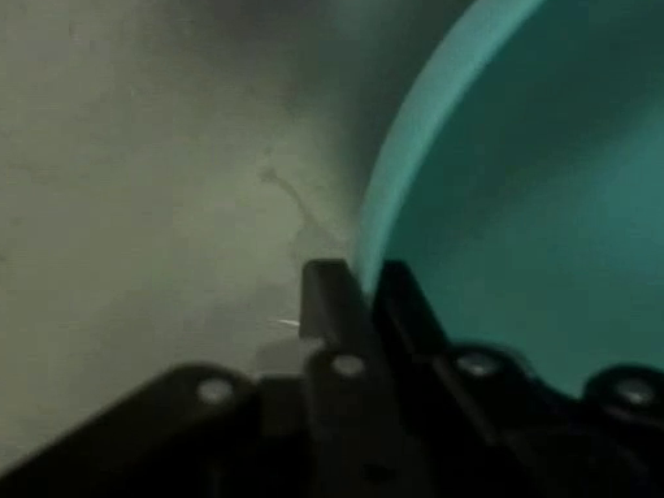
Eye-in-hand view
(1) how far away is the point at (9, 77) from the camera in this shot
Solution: ~21.0 centimetres.
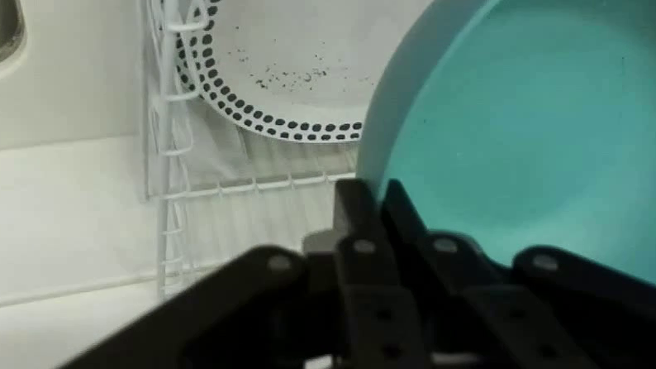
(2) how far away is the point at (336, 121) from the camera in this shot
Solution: ~51.8 centimetres.
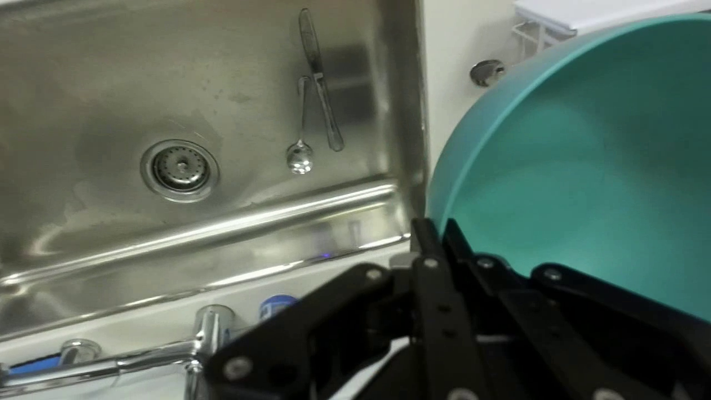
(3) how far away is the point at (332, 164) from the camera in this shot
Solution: ~68.3 centimetres.
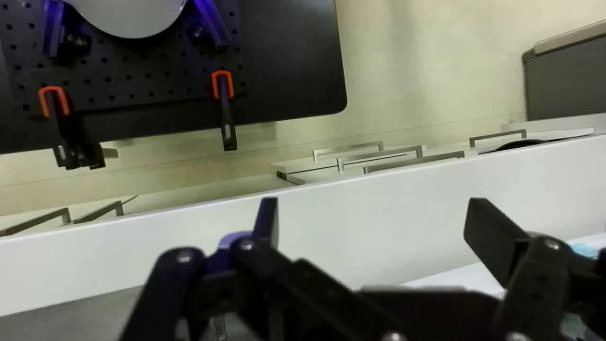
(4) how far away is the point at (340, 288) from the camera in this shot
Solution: ~8.8 centimetres.
